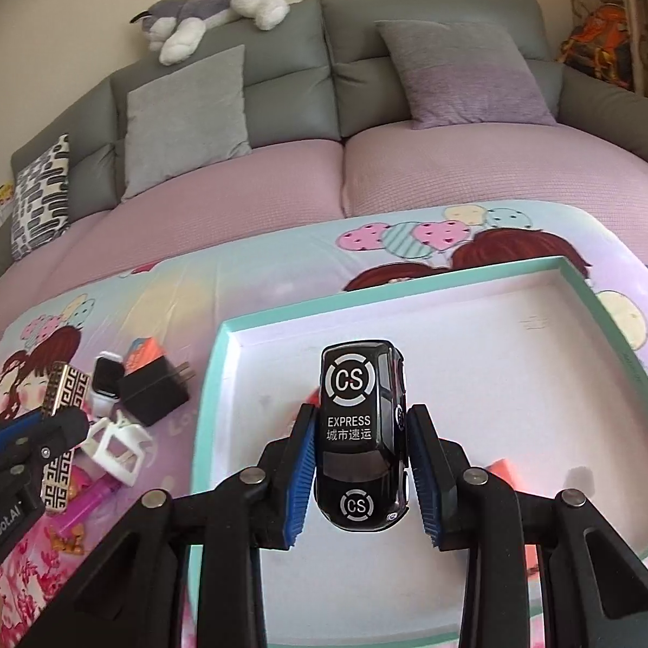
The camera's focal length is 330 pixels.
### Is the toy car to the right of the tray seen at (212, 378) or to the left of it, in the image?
right

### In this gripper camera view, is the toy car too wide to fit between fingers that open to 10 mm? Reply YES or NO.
YES

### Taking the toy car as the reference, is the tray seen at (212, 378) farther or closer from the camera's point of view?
farther

